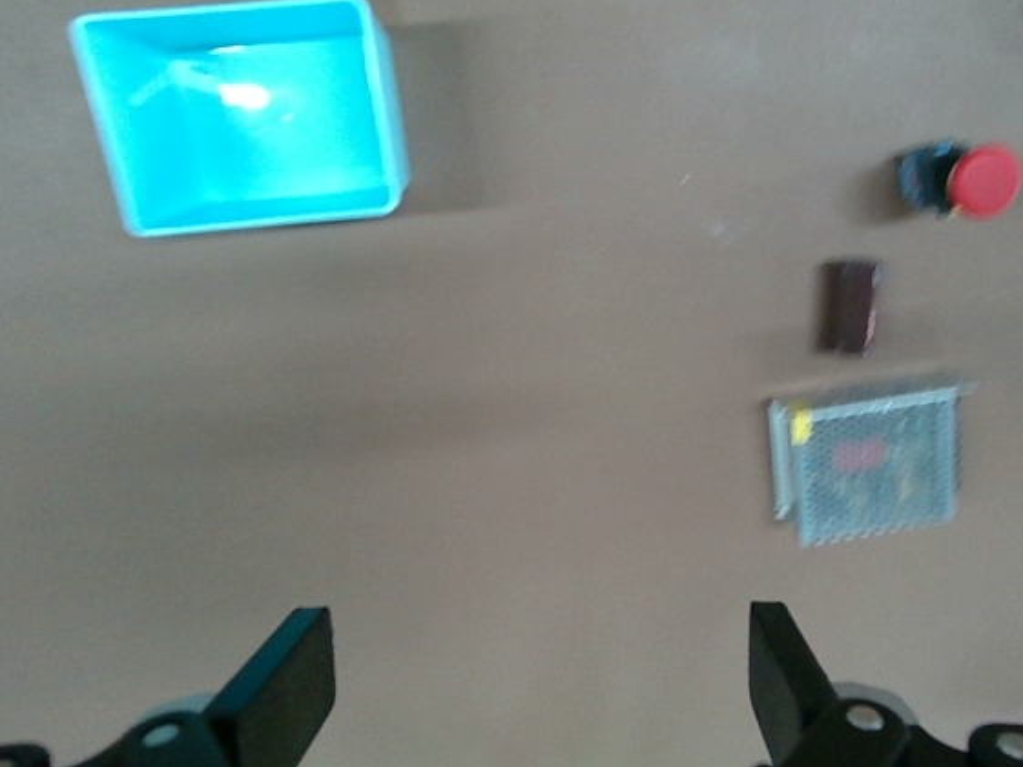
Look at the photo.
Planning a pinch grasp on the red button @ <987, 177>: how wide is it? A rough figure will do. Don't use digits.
forty-one millimetres

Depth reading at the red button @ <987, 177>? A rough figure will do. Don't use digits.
three hundred eighty-three millimetres

